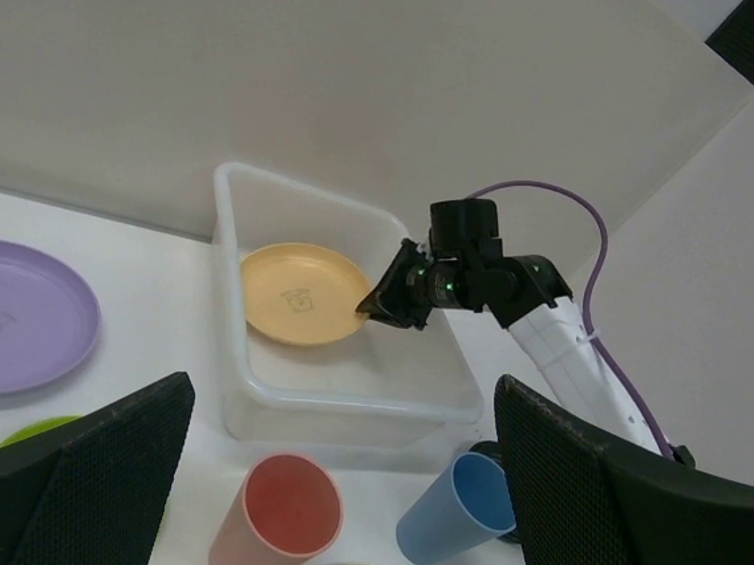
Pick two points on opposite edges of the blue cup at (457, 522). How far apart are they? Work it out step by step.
Actual size ≈ 7.6 cm
Endpoints: (438, 477), (468, 548)
Apparent size = sqrt((468 - 438)^2 + (548 - 477)^2) = 77 px
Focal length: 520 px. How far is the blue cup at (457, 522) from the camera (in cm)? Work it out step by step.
Depth = focal length * actual size / apparent size = 520 * 7.6 / 77 = 51.3 cm
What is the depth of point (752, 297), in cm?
79.3
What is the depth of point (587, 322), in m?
0.512
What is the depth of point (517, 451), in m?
0.125
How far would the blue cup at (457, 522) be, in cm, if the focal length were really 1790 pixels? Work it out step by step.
Depth = focal length * actual size / apparent size = 1790 * 7.6 / 77 = 176.7 cm
